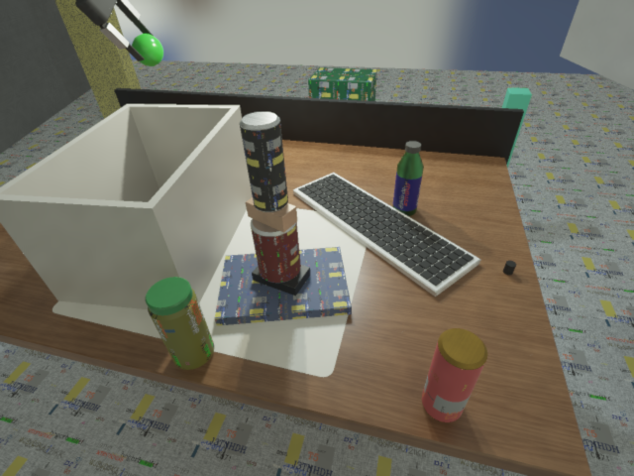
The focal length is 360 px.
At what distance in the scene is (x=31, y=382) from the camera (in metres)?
1.42

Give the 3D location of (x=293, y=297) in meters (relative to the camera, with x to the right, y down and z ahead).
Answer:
(-0.040, 0.101, 0.622)

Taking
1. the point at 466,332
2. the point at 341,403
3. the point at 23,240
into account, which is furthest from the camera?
the point at 23,240

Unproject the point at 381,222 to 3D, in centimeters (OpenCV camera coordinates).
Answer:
(13.8, -3.3, 77.6)

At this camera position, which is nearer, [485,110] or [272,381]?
[272,381]

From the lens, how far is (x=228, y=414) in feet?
4.27

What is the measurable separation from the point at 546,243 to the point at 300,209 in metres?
1.66

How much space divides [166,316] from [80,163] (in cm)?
40.1

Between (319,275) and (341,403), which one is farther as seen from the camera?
(319,275)

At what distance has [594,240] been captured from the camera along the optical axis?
1940 mm

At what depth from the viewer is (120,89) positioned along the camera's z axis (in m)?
1.19

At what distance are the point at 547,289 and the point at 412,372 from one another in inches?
58.75

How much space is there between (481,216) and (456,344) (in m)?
0.48

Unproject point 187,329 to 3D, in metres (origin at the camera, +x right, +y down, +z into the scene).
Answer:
(-0.173, 0.123, 0.487)

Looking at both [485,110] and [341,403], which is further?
[485,110]

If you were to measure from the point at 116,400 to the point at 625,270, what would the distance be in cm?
232.1

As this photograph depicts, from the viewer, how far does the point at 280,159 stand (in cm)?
49.6

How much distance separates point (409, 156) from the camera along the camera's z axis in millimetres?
740

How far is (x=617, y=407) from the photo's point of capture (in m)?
1.27

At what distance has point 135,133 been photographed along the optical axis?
822 millimetres

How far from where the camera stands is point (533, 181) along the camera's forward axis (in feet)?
7.89

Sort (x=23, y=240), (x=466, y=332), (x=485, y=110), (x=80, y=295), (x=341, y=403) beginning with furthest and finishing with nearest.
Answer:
(x=485, y=110) → (x=80, y=295) → (x=23, y=240) → (x=341, y=403) → (x=466, y=332)

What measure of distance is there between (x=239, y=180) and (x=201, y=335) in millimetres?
387
